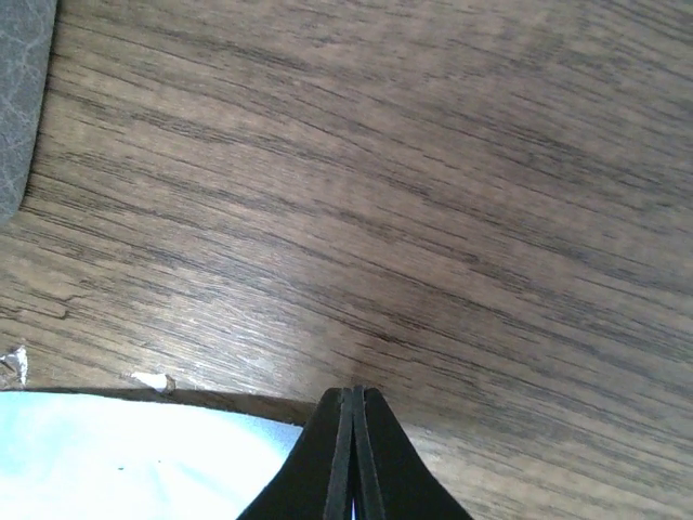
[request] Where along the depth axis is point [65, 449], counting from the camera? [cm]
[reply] 11.3 centimeters
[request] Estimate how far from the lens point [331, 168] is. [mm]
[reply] 92 millimeters
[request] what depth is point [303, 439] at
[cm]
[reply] 6.9 centimeters
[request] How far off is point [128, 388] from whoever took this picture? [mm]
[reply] 108 millimeters
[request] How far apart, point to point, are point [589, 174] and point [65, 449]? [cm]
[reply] 14.6 centimeters
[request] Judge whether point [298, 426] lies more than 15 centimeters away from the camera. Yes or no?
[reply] No
